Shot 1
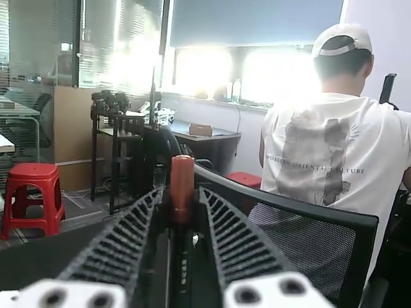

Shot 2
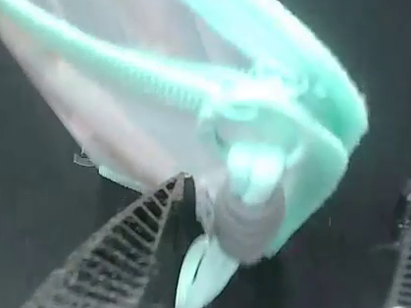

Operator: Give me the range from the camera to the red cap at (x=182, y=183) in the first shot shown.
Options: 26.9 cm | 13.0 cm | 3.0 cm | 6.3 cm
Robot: 13.0 cm
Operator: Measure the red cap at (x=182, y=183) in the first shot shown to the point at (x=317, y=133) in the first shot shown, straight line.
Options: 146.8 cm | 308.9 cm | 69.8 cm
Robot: 69.8 cm
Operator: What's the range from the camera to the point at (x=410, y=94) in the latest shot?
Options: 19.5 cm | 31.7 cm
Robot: 31.7 cm
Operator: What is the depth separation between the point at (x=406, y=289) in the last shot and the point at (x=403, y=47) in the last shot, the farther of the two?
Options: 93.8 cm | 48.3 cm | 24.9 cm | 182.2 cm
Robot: 24.9 cm
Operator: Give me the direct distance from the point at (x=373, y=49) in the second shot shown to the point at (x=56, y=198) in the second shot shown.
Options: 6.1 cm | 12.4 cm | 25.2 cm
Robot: 25.2 cm
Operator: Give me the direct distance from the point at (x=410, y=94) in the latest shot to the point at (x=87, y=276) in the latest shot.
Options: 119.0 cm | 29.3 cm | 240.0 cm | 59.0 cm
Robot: 29.3 cm
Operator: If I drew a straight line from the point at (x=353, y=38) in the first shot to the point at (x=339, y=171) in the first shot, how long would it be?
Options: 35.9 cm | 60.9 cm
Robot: 35.9 cm
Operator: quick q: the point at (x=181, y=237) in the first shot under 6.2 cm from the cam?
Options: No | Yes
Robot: No
